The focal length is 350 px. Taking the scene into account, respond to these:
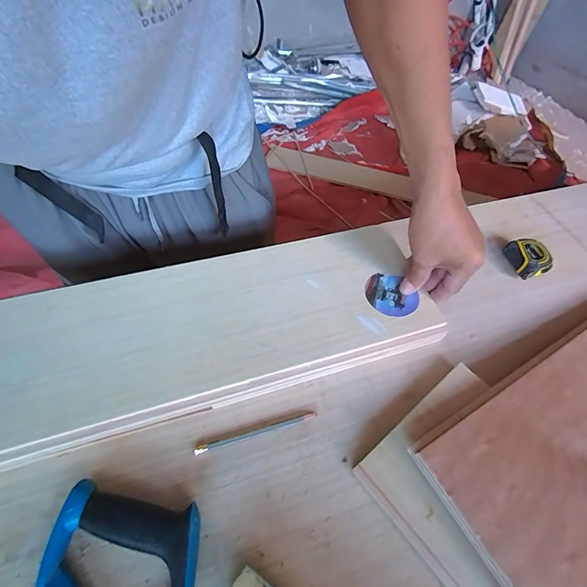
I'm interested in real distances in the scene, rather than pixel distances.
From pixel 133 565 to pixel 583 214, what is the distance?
0.837m

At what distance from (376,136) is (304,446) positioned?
2.102 metres

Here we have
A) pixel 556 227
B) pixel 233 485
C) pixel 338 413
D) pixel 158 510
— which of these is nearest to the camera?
pixel 158 510

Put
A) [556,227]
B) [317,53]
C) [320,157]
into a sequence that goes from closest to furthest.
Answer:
[556,227] → [320,157] → [317,53]

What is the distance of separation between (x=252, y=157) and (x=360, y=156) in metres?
1.602

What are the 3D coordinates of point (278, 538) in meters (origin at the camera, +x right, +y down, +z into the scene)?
(-0.014, 0.234, 0.332)

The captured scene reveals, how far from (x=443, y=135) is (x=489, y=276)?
26.2cm

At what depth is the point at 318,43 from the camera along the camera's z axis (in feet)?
7.620

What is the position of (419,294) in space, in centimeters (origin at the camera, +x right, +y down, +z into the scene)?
(16.7, 0.1, 46.1)

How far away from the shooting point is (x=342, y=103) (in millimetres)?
2209

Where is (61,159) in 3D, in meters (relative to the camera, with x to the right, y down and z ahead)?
(-0.204, -0.118, 0.305)

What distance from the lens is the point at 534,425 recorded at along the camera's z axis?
370 millimetres

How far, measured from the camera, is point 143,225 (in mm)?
560

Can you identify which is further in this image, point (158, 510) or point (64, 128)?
point (158, 510)

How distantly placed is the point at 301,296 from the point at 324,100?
2161 mm

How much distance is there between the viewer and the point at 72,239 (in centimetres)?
54.3

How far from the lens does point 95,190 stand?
489 mm

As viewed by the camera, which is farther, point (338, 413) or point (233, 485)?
point (338, 413)

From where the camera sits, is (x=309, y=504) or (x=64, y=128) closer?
(x=64, y=128)

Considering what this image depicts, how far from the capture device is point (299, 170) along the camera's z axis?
1.848m

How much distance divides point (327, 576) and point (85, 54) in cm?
44.6

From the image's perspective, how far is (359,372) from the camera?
43.0 cm

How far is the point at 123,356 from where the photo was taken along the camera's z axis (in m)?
0.385
